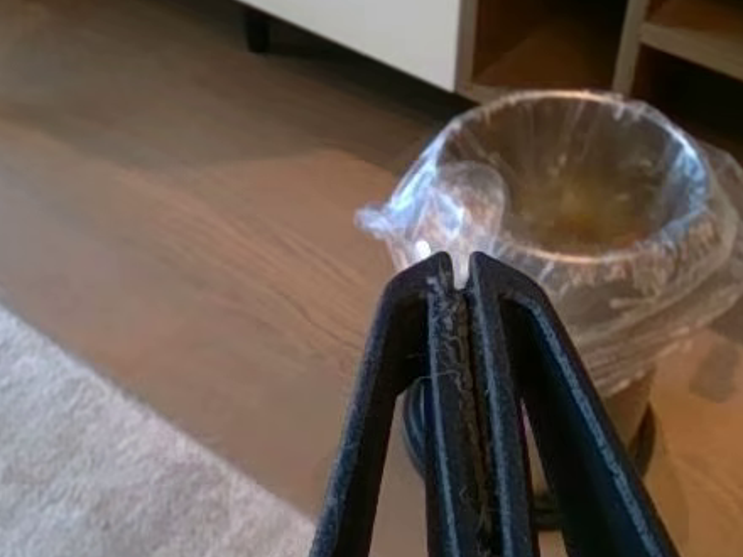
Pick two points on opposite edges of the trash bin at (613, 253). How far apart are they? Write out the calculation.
Real size ≈ 24.7 cm
Edges: (453, 120), (703, 328)
Apparent size = √((703 − 453)² + (328 − 120)²) = 325 px
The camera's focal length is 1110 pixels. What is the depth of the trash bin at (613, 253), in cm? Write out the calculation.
Distance = focal length × real size ÷ apparent size = 1110 × 24.7 ÷ 325 = 84.4 cm
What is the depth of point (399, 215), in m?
0.764
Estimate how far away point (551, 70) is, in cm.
120.5
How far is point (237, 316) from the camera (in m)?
1.152
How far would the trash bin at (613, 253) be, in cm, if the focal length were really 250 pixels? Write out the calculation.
Distance = focal length × real size ÷ apparent size = 250 × 24.7 ÷ 325 = 19.0 cm
